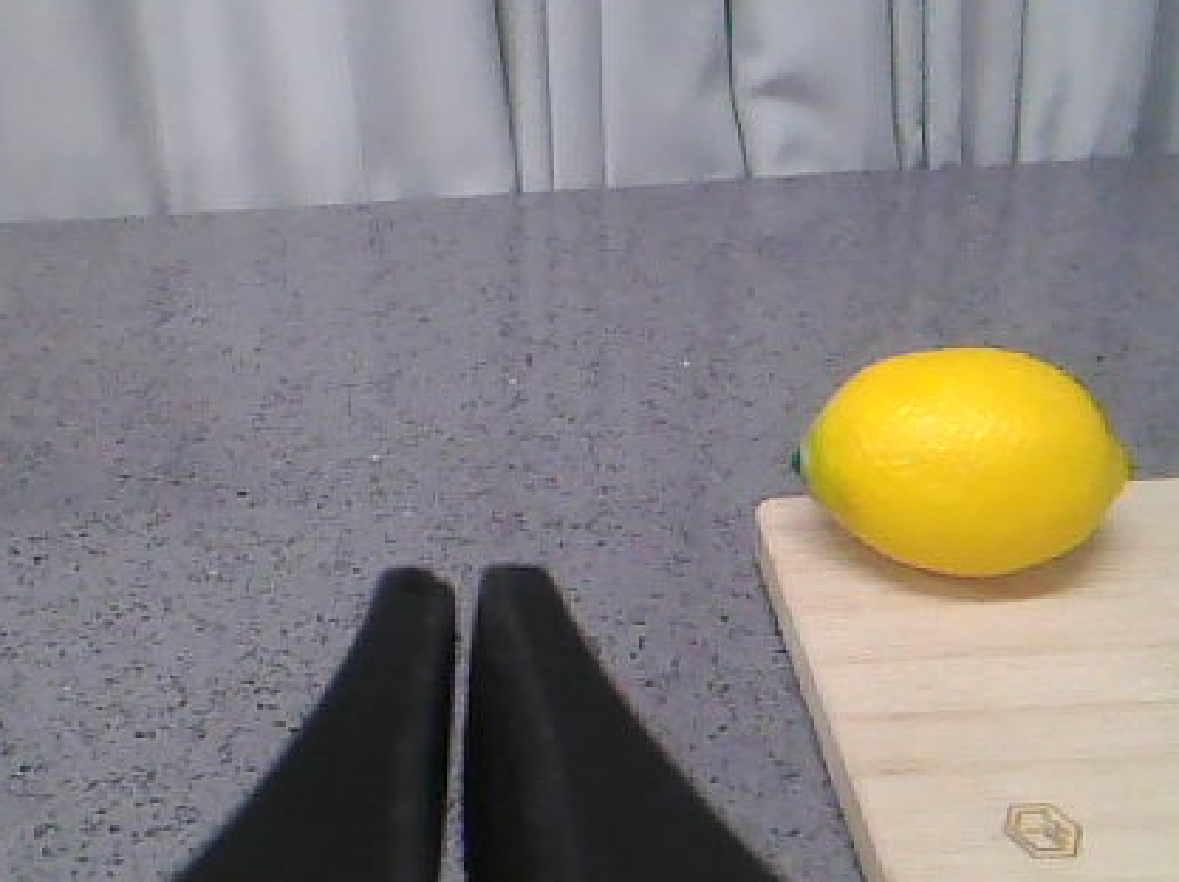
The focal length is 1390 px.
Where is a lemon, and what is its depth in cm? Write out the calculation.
Pixel: (968, 459)
Edges: (901, 565), (1029, 357)
Size in the image = √((1029 - 901)² + (565 - 357)²) = 244 px
True size ≈ 7.1 cm
Distance from the camera = focal length · true size / size in the image = 1390 · 7.1 / 244 = 40.4 cm
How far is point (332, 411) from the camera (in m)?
0.562
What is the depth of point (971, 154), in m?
0.760
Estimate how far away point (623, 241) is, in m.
0.690
